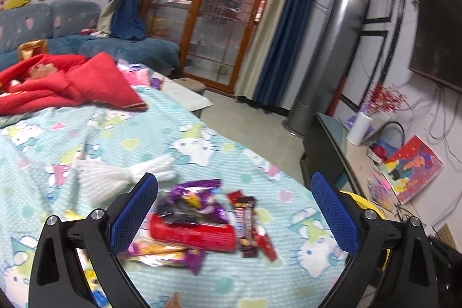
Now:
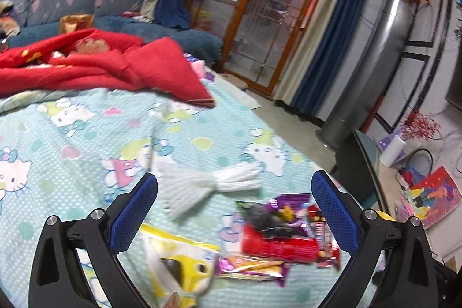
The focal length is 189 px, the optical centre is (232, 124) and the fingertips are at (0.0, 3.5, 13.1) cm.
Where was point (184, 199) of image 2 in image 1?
[98, 189]
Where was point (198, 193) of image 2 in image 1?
[113, 185]
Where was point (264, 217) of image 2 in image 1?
[162, 203]
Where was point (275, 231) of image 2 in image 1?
[175, 216]
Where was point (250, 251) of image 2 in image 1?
[156, 237]
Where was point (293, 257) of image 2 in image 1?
[203, 244]
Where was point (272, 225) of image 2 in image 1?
[171, 210]
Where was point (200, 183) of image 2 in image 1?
[114, 176]
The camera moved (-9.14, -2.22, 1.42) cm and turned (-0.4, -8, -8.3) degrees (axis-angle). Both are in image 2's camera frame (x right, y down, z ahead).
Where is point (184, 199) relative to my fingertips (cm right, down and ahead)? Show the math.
In image 1: (98, 189)
Lens distortion: too large to triangulate
Depth ≈ 17.8 cm
Right of the camera ≈ -4.8 cm
Down from the camera ≈ 7.7 cm
From the fingertips = (right, down, depth) − fingertips = (-4.8, 7.7, 17.8) − (0.0, 3.5, 13.1) = (-4.8, 4.2, 4.7) cm
Between the fingers? no
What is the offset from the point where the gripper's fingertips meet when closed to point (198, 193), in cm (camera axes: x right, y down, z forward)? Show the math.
In image 1: (113, 185)
Lens distortion: too large to triangulate
Depth ≈ 19.5 cm
Right of the camera ≈ -3.7 cm
Down from the camera ≈ 7.6 cm
From the fingertips = (right, down, depth) − fingertips = (-3.7, 7.6, 19.5) − (0.0, 3.5, 13.1) = (-3.7, 4.1, 6.4) cm
Between the fingers? no
